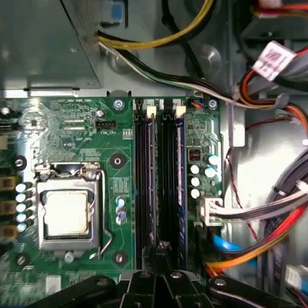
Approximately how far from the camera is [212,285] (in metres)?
0.099

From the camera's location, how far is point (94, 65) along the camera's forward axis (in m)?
0.162

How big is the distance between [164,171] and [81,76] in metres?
0.089

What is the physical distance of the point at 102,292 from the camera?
0.301 ft

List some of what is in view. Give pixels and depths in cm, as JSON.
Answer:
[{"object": "silver processor socket", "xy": [67, 214], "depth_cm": 18.5}, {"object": "ram", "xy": [180, 180], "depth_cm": 18.0}]

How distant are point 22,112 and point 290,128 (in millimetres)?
220

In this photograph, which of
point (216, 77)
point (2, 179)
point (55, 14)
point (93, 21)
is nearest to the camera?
point (55, 14)

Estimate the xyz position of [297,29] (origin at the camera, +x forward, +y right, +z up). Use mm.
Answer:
(196, 107, 93)

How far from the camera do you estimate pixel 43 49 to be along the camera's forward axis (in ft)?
0.412

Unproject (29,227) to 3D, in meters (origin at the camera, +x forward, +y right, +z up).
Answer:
(0.186, -0.095, -0.055)

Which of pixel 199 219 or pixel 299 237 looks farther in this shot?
pixel 299 237

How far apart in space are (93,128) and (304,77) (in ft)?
0.455

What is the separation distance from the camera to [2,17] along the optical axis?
0.308ft

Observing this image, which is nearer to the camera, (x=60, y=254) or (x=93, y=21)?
(x=93, y=21)

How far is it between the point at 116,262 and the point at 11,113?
140 millimetres

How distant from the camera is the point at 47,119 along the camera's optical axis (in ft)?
0.624

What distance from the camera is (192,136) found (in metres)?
0.200

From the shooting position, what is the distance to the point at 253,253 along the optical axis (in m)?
0.153
